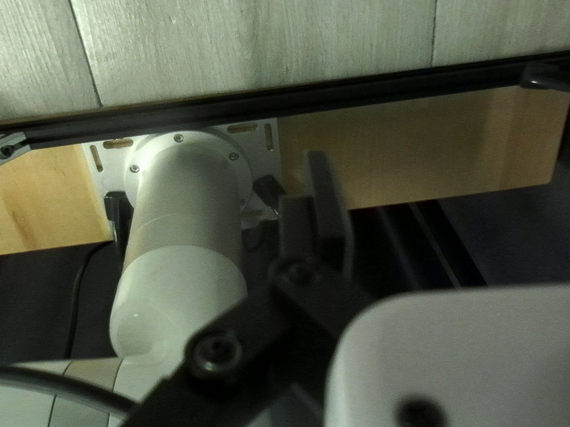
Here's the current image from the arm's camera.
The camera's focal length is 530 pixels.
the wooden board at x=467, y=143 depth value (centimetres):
53.9
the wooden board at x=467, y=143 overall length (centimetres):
28.5
